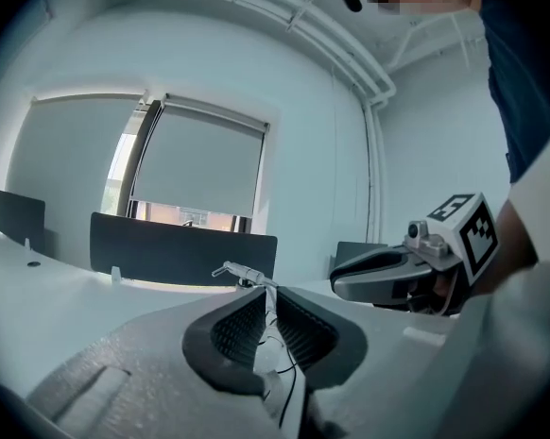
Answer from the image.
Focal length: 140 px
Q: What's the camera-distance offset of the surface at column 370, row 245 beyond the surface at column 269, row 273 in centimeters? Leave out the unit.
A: 36.8
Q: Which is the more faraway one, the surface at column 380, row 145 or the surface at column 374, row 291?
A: surface at column 380, row 145
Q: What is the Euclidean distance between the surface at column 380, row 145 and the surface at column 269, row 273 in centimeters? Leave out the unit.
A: 178.3
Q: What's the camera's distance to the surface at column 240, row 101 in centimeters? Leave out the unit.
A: 73.4
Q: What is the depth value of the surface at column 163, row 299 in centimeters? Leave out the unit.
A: 39.9
